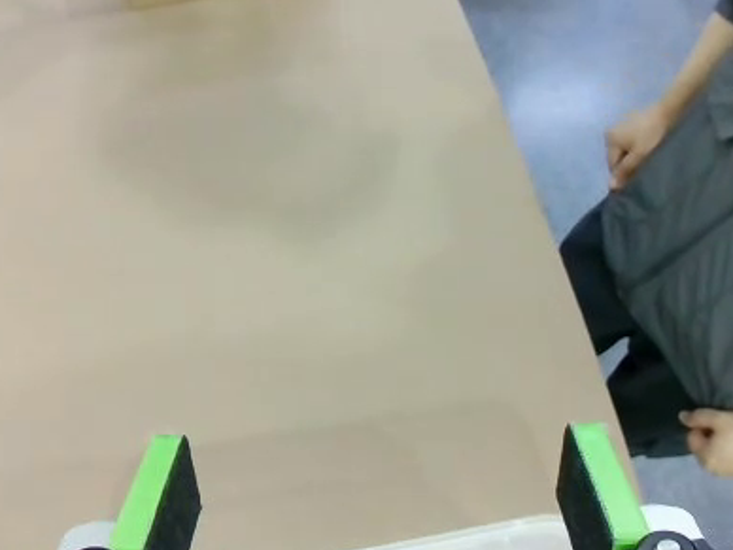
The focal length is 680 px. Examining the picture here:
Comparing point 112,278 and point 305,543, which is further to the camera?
point 112,278

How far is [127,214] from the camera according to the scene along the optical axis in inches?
23.57

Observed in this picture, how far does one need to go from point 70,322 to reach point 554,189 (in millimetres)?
1444

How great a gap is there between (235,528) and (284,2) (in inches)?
22.00

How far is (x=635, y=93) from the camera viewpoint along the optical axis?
6.383 ft

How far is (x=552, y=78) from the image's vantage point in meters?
1.94

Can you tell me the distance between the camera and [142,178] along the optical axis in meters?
0.62

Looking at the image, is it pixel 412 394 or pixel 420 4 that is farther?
pixel 420 4

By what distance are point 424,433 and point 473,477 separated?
0.05 m

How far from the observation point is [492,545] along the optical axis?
40.4cm

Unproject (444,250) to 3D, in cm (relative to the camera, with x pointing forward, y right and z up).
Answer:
(60.8, 6.9, 2.2)

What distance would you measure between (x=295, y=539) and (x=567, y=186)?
147.0 centimetres

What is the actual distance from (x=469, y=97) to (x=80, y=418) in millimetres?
484

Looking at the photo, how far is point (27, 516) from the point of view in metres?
0.47

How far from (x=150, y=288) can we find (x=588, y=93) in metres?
1.69

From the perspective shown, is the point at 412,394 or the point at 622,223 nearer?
the point at 412,394

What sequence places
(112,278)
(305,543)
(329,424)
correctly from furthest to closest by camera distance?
(112,278) > (329,424) > (305,543)

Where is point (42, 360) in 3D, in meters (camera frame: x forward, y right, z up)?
(0.530, -0.270, -0.072)

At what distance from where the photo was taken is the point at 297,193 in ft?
2.04

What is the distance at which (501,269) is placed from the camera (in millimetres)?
603

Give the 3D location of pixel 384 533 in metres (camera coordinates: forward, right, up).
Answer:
(0.492, 0.013, -0.194)

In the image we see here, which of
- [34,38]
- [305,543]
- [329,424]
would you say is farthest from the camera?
[34,38]

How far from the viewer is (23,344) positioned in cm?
53.4
